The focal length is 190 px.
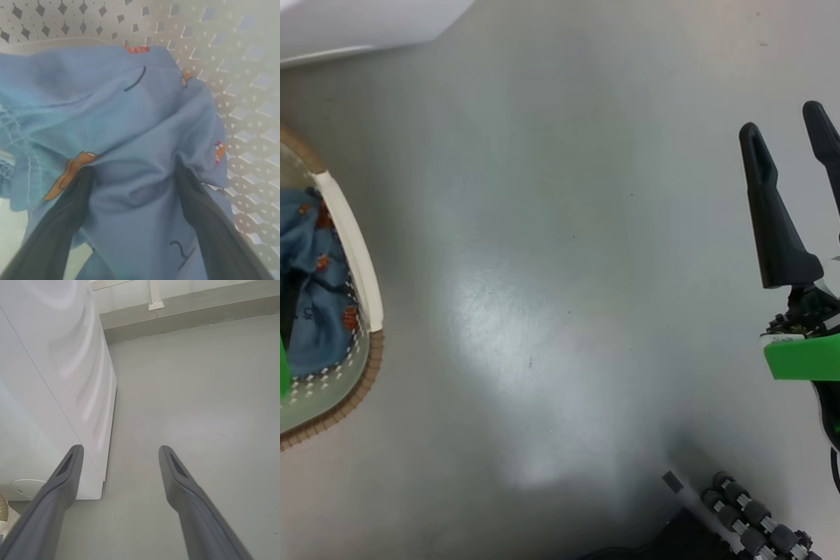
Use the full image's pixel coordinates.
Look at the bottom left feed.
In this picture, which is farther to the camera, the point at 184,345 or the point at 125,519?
the point at 184,345

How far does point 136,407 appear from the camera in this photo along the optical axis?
2.102ft

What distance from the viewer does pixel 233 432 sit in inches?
20.78

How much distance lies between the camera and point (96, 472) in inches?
15.37

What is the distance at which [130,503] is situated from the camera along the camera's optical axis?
0.420 metres

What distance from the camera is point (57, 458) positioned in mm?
273

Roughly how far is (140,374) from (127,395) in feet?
0.412

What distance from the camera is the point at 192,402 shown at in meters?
0.624

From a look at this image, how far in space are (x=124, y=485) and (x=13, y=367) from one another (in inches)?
14.02

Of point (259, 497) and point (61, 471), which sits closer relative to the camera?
point (61, 471)

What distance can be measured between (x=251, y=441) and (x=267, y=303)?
716 mm

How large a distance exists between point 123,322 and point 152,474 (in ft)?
2.544

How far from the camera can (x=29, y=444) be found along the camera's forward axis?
24.6 centimetres

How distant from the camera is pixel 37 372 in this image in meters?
0.224

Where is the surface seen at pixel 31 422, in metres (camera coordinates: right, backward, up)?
(-0.130, -0.214, -0.002)

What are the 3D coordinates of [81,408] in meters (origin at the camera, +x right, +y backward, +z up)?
(-0.111, -0.350, 0.021)

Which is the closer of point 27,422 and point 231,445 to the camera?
point 27,422
